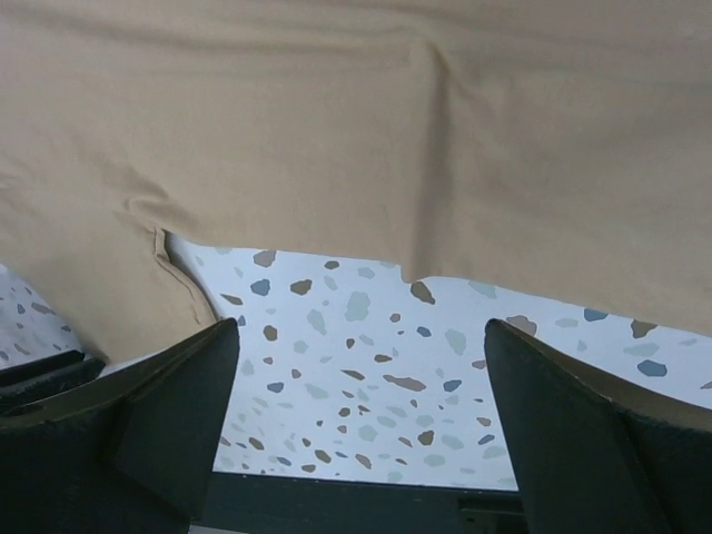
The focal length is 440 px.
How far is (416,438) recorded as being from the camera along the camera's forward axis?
34.8 cm

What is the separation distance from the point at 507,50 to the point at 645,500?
0.179 meters

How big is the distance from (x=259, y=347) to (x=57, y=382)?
0.185m

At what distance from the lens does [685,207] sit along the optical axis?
19.9 centimetres

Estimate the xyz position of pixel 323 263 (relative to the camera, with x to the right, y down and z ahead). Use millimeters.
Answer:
(-26, -7, 279)

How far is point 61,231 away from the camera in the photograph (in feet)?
1.106

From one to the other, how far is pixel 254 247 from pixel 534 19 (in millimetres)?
200

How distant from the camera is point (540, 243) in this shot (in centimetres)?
23.0

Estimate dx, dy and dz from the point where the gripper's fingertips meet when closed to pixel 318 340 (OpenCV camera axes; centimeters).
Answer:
(-3.2, 3.1, 17.0)

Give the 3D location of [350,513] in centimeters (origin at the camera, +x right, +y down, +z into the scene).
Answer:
(-1.4, 24.0, 43.6)

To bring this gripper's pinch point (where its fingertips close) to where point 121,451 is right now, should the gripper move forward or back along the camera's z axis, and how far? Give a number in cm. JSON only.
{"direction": "back", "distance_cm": 7.2}

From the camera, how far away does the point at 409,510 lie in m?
0.403

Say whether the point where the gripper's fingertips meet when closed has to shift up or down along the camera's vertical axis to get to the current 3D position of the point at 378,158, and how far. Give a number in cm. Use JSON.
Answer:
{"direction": "up", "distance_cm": 7.9}

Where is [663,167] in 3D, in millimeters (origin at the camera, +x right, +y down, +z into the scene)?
(134, -48, 193)

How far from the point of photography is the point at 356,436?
1.212 ft

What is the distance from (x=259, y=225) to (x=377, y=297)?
0.288 ft

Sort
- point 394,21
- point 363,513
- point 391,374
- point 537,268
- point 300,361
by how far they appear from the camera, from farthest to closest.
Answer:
point 363,513 > point 300,361 > point 391,374 > point 537,268 > point 394,21

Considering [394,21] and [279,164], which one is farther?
[279,164]

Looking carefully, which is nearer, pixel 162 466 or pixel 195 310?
pixel 162 466

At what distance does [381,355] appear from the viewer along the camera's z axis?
0.308 meters

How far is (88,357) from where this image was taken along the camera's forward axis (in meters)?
0.427

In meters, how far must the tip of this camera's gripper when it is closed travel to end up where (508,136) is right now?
0.122

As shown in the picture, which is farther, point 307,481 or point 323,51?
point 307,481

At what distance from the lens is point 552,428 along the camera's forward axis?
9.5cm

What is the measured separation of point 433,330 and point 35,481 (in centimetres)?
24.2

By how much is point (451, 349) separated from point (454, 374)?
0.022m

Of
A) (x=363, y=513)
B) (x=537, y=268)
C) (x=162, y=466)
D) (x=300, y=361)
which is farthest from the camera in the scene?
(x=363, y=513)
